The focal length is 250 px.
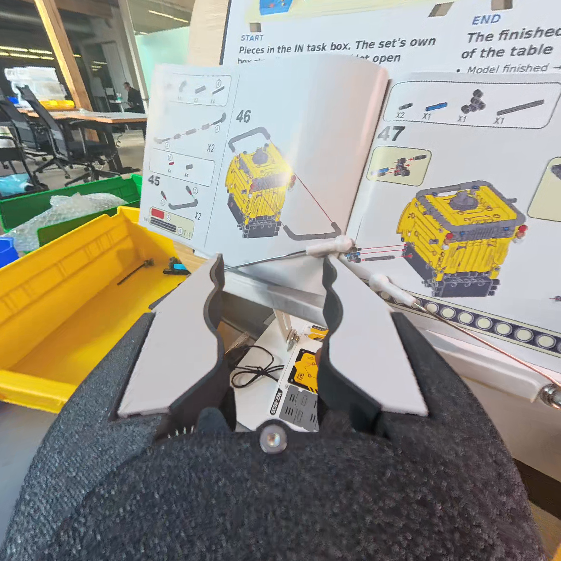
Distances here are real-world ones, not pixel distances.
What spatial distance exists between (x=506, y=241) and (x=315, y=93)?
0.428 feet

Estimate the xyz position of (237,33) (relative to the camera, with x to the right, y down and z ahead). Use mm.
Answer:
(-30, -166, 165)

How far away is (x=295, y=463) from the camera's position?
0.048 metres

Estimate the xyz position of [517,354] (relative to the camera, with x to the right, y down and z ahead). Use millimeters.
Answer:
(116, 36, 124)

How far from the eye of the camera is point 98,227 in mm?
387

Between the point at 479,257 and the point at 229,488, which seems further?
the point at 479,257

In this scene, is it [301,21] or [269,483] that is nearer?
[269,483]

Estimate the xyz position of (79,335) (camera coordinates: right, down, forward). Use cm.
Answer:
(-27.4, 7.5, 33.1)

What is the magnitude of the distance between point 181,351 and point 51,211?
18.97 inches

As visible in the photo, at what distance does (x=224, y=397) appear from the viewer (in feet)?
0.873

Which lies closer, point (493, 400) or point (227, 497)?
point (227, 497)

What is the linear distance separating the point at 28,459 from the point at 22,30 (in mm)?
7824

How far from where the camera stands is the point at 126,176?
3.307 m

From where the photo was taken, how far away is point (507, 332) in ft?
0.411

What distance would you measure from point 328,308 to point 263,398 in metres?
0.207

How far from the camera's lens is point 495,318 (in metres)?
0.127

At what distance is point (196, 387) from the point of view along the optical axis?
65 millimetres

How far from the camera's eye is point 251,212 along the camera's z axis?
167 mm

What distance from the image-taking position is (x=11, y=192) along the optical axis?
1.599 m

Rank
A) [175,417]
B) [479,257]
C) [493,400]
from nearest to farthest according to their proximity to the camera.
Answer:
1. [175,417]
2. [479,257]
3. [493,400]

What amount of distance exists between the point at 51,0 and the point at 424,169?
6.015 m

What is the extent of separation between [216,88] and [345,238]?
14.0 centimetres

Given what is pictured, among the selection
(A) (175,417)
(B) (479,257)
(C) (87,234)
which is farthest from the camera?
(C) (87,234)
